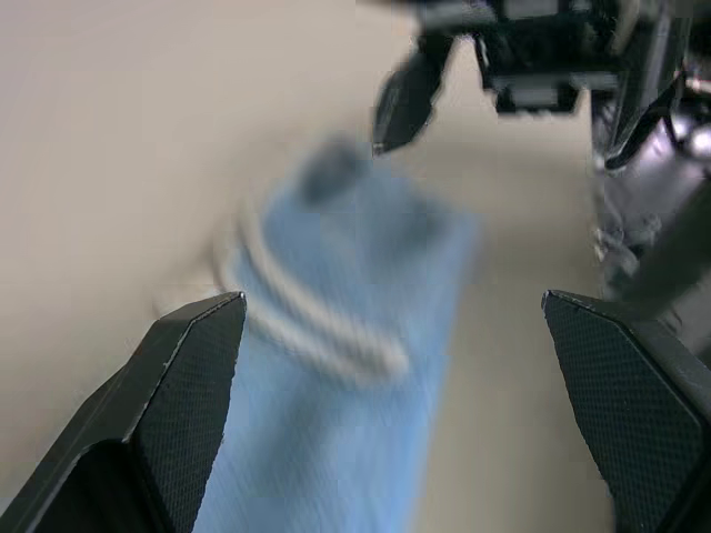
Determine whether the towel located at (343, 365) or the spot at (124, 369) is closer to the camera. spot at (124, 369)
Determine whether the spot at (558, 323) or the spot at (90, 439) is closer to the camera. spot at (90, 439)
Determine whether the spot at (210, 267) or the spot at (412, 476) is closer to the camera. spot at (412, 476)
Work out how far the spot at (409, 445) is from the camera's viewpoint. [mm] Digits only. 175
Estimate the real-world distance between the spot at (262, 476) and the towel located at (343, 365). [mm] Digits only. 56
